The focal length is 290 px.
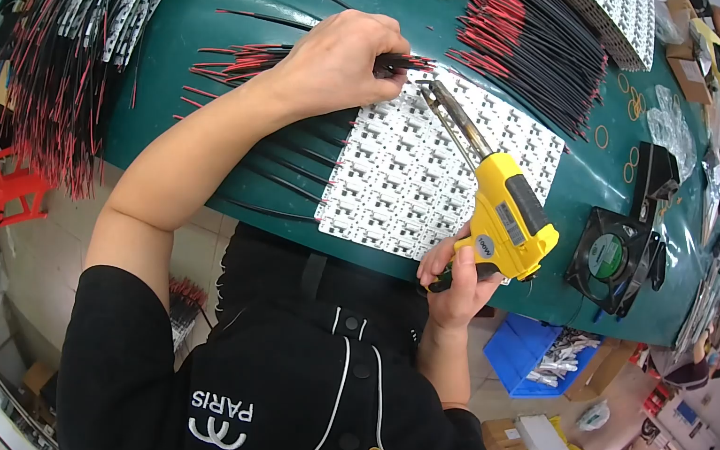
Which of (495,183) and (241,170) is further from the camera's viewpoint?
(241,170)

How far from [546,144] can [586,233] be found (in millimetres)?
160

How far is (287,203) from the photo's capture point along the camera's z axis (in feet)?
0.927

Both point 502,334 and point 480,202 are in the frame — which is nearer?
point 480,202

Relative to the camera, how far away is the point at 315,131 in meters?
0.265

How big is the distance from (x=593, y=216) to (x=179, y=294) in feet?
4.696

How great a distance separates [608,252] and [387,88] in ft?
1.109

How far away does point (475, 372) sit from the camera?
145.2cm

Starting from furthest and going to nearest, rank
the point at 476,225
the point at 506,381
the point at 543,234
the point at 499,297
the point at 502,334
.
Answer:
1. the point at 502,334
2. the point at 506,381
3. the point at 499,297
4. the point at 476,225
5. the point at 543,234

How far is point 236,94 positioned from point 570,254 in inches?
17.59

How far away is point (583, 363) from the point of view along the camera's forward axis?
1161 millimetres

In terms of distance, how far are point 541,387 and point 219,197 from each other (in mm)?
1823

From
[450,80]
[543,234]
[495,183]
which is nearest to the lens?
[543,234]

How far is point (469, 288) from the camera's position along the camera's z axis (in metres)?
0.217

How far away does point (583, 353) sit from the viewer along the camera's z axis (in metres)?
1.185

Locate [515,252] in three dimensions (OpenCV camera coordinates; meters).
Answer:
(0.109, 0.020, 0.183)

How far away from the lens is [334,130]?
10.42 inches

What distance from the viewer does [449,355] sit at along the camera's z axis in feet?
0.945

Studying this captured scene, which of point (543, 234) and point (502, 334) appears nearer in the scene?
point (543, 234)

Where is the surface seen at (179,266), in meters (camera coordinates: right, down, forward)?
(-0.868, 0.206, 1.186)

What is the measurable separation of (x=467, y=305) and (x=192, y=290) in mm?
1304

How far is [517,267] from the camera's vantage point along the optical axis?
0.604 ft

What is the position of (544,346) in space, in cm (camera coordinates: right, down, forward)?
(83.2, 55.9, 103.3)
